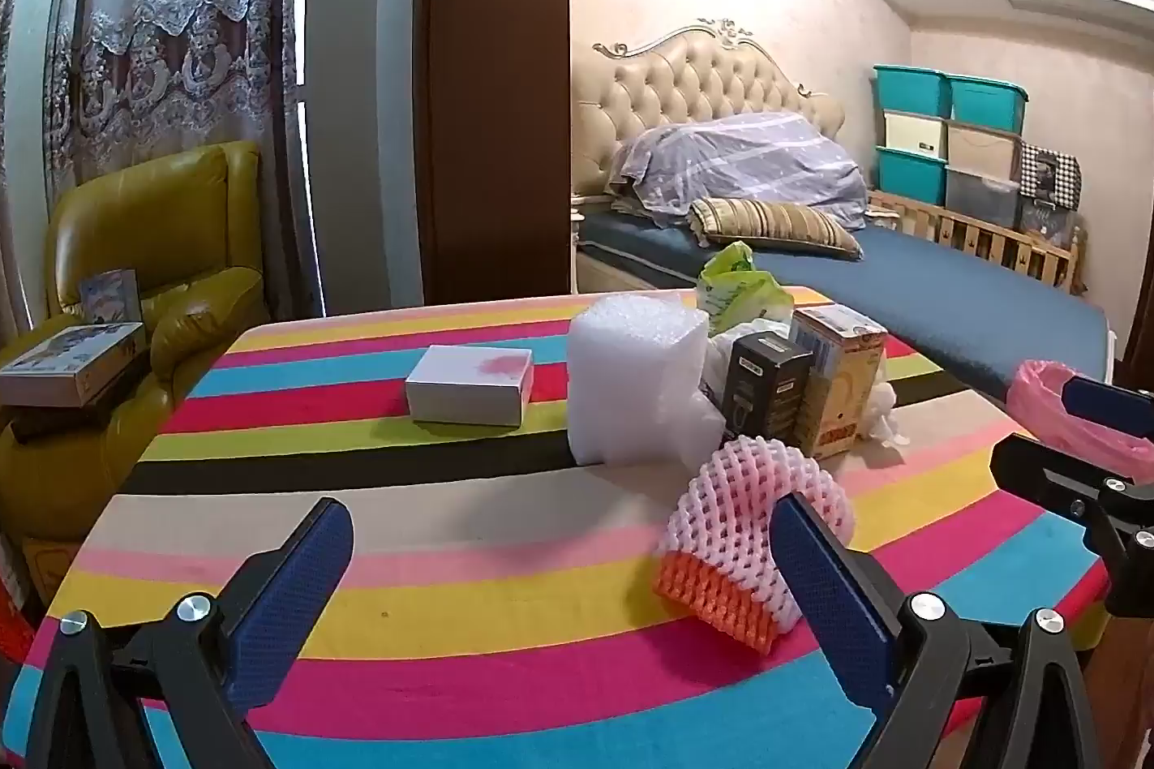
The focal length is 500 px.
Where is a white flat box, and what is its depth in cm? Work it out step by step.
Position in the image: (471, 383)
Edge pixels: (406, 382), (530, 388)
Apparent size = sqrt((530 - 406)^2 + (388 - 382)^2) = 124 px
Physical size: about 9.6 cm
Distance = focal length * physical size / apparent size = 500 * 9.6 / 124 = 38.7 cm
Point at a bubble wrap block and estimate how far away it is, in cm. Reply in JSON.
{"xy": [632, 370], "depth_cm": 27.4}
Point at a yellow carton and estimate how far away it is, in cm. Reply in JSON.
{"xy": [840, 379], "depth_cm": 29.2}
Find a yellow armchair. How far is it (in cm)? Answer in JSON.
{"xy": [147, 280], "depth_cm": 111.5}
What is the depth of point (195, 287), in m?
0.95
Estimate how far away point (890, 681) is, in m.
0.06
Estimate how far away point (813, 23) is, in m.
2.42
